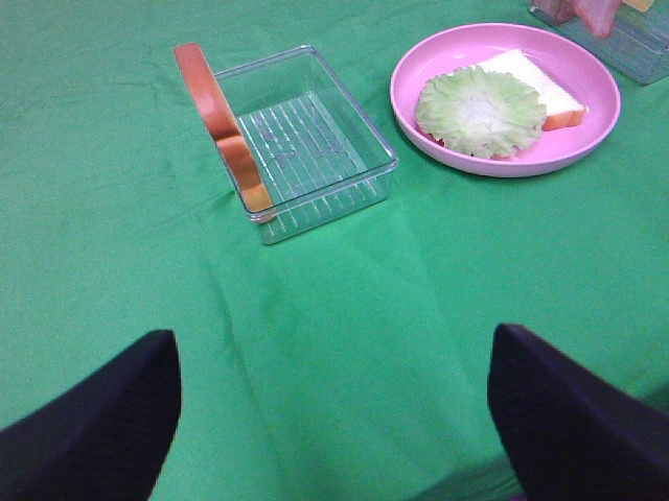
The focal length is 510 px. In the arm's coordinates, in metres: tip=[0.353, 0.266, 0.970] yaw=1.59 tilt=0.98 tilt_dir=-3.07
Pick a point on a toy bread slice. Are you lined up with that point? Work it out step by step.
Toy bread slice: at (566, 112)
Spot straight below the gripper: below the picture
Error right in the picture ~ 0.206 m
Error up in the picture ~ 0.321 m
Picture right, in the arm's axes = (cos(yaw), sin(yaw)) = (cos(1.59), sin(1.59)) = (-0.019, 1.000)
Picture up, in the arm's axes = (-sin(yaw), cos(yaw)) = (-1.000, -0.019)
Move = error right * picture right + error up * picture up = 0.206 * (-0.019, 1.000) + 0.321 * (-1.000, -0.019) = (-0.325, 0.200) m
Target = tip + move = (0.353, 0.266) + (-0.325, 0.200) = (0.028, 0.466) m
Distance to move = sqrt((-0.325)**2 + 0.200**2) = 0.382 m
Lined up (within 0.02 m)? 0.382 >= 0.02, so no
